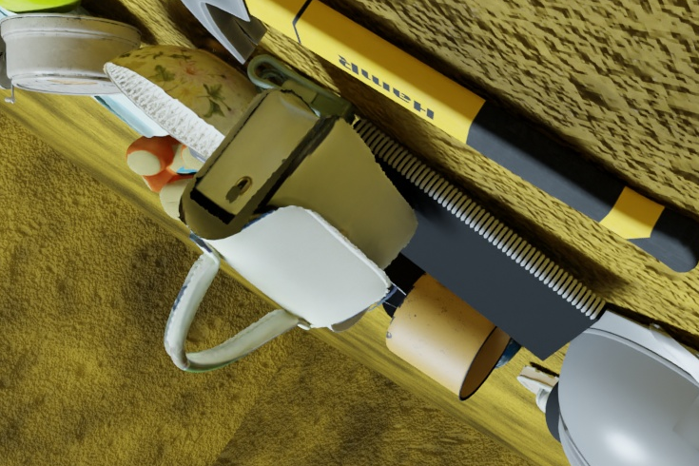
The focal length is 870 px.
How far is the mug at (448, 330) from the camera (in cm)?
84.7
